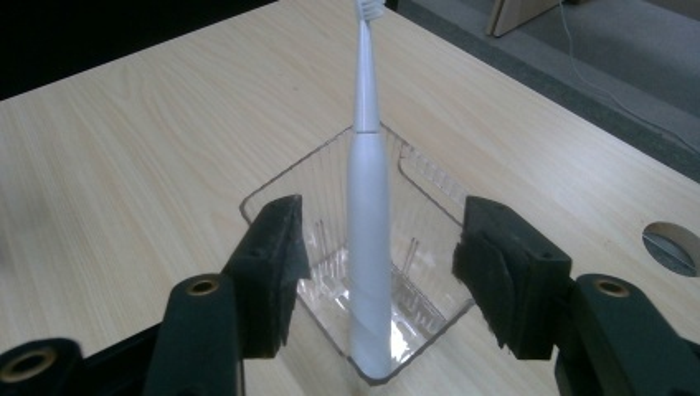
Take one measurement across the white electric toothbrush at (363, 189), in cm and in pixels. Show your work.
True size ≈ 2.1 cm
Endpoints: (349, 189), (388, 189)
Apparent size = 388 − 349 = 39 px
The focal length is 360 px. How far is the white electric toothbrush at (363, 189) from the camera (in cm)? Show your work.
Depth = focal length × true size ÷ apparent size = 360 × 2.1 ÷ 39 = 19.4 cm
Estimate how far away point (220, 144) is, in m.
0.350
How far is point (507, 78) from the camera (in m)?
0.417
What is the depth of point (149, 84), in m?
0.405
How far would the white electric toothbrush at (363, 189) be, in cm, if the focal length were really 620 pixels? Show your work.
Depth = focal length × true size ÷ apparent size = 620 × 2.1 ÷ 39 = 33.4 cm
